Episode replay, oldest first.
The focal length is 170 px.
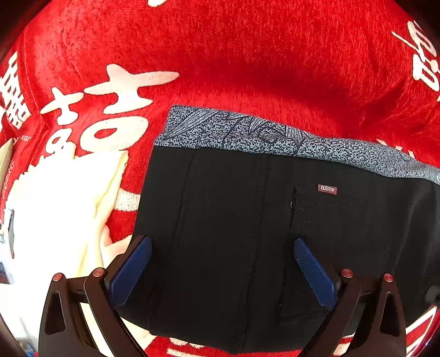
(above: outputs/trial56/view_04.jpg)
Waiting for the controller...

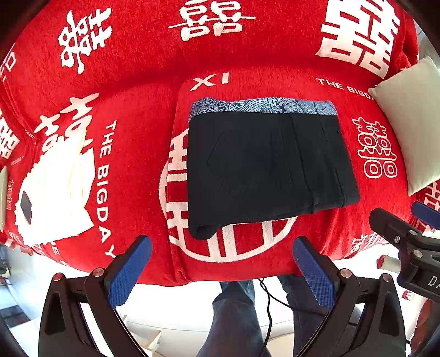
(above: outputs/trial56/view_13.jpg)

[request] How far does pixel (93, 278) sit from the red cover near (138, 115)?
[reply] 40 centimetres
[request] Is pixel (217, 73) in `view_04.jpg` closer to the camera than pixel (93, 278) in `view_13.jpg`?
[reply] No
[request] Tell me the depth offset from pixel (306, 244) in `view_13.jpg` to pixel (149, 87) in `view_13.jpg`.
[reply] 29 centimetres
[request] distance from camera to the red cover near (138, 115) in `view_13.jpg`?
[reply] 36 centimetres
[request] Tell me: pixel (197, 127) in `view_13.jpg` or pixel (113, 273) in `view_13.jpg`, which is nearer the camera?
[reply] Pixel (113, 273) in `view_13.jpg`
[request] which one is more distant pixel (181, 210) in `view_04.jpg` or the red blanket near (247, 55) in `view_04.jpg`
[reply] The red blanket near (247, 55) in `view_04.jpg`
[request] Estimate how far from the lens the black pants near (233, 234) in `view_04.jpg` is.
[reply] 11 centimetres
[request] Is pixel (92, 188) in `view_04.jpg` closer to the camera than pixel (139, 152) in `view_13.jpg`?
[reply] Yes
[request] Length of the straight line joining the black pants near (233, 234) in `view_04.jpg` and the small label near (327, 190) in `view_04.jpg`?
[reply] 8 centimetres
